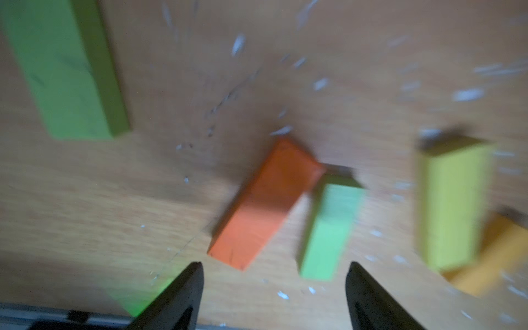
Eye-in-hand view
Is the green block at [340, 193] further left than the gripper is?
Nope

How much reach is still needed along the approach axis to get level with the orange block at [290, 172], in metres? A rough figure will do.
Approx. 0.03 m

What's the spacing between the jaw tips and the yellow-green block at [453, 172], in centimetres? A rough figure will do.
Approx. 12 cm

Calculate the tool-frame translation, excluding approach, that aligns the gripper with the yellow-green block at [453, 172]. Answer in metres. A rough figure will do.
Right: 0.10 m and up: 0.04 m

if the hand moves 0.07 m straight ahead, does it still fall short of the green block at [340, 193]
Nope

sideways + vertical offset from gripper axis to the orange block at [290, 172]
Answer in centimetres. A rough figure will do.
Right: 1 cm and up: 4 cm

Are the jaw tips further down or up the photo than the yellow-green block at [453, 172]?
Down

